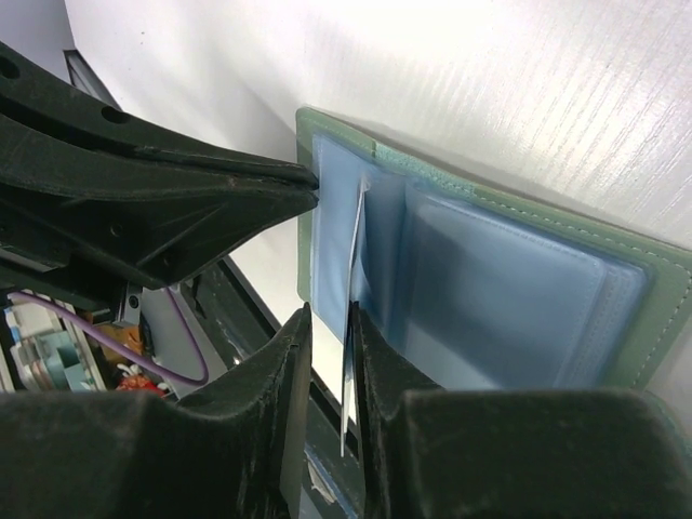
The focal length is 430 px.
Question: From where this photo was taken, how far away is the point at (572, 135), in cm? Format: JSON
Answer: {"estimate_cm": 10.4}

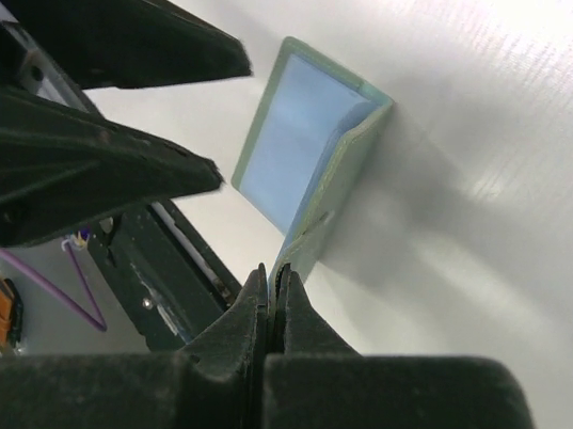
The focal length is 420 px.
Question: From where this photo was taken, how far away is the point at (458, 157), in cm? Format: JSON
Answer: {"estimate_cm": 18.6}

